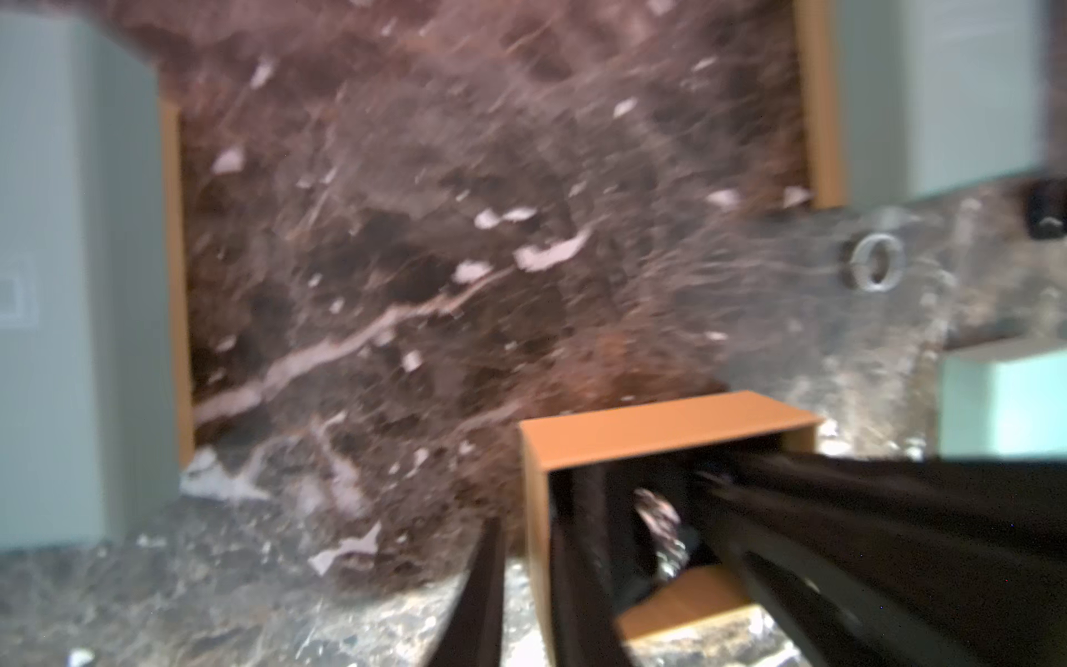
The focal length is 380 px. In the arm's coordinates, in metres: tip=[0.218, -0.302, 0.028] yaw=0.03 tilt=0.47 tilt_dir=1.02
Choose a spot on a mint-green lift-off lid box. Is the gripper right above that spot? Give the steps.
Mint-green lift-off lid box: pixel (86, 383)
Going straight down, the gripper lands at: (510, 503)
Offset right in the picture ≈ -0.077 m
Offset up in the picture ≈ 0.045 m
Picture right, in the arm's axes = (cos(yaw), sin(yaw)) = (cos(0.03), sin(0.03)) = (1.000, 0.030)
Picture up, in the arm's axes = (-sin(yaw), cos(yaw)) = (-0.030, 1.000)
Move = offset right × picture right + offset up × picture up = -0.077 × (1.000, 0.030) + 0.045 × (-0.030, 1.000) = (-0.078, 0.043) m
New position = tip + move = (0.218, -0.302) + (-0.078, 0.043) = (0.140, -0.259) m
Length of the move = √((-0.078)² + 0.043²) = 0.089 m
Lined up (within 0.02 m)? 0.089 ≥ 0.02, so no
